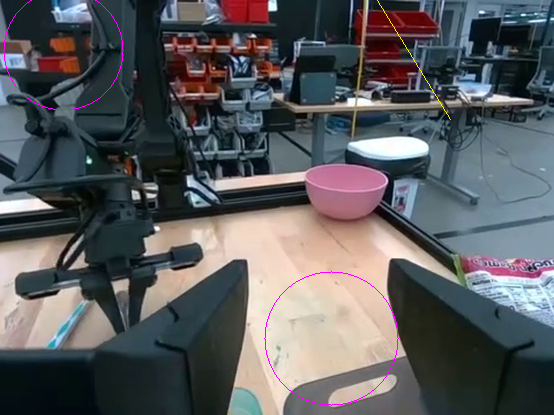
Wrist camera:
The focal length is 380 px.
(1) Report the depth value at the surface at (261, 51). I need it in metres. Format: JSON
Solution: {"estimate_m": 2.15}
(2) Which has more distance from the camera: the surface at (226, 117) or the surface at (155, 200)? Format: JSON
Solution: {"estimate": "surface at (226, 117)"}
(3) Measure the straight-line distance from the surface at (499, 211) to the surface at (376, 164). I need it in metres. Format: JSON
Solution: {"estimate_m": 1.37}
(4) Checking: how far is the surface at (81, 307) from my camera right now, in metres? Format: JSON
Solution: {"estimate_m": 0.45}
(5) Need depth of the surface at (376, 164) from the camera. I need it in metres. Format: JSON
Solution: {"estimate_m": 1.92}
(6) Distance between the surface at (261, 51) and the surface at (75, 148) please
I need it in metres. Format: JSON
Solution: {"estimate_m": 1.99}
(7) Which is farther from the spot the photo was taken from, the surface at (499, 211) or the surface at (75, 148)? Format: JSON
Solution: {"estimate": "surface at (499, 211)"}
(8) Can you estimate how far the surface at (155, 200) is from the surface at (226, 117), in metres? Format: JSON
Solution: {"estimate_m": 1.67}
